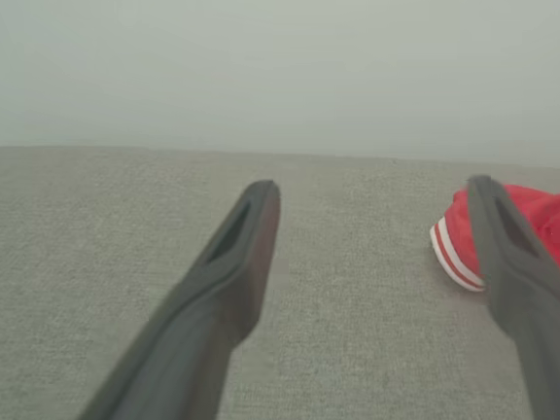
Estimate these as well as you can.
Operator: What depth does the camera see the spot at pixel (376,310) at? Answer in centimetres. Roughly is fine. Write numbers in words.
Robot: twenty-eight centimetres
Operator: Which is further into the scene, the spot at pixel (529,40) or the spot at pixel (157,194)?
Robot: the spot at pixel (529,40)
Operator: Is the spot at pixel (391,196) less than 70 centimetres from the camera?
Robot: yes
Operator: Tell me which of the spot at pixel (375,110) and the spot at pixel (315,297) is more distant from the lens.
Robot: the spot at pixel (375,110)
Operator: Depth of the spot at pixel (179,38) from the viewer? Answer in centimetres. Roughly is fine. Write numbers in words.
Robot: sixty centimetres
Operator: What is the Euclidean distance between the spot at pixel (376,310) and the spot at pixel (375,110)? Answer in centimetres. Roughly is fine. Write numbers in words.
Robot: thirty-nine centimetres
Operator: How far is the spot at pixel (529,40) from the spot at pixel (315,297)? Answer in centimetres. Roughly is fine. Write numbers in words.
Robot: forty-five centimetres
Operator: Find the distance between the spot at pixel (391,196) and the spot at pixel (179,38). Answer in centimetres. Roughly is fine. Write numbers in words.
Robot: thirty-six centimetres
